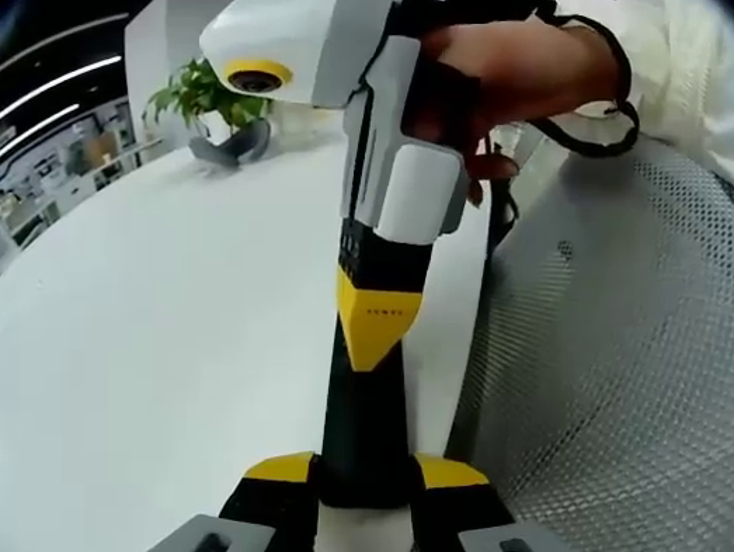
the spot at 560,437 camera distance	9.6 cm.
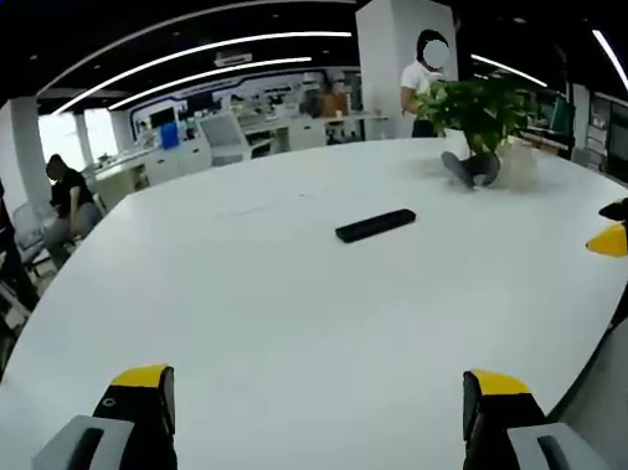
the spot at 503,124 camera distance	50.8 cm.
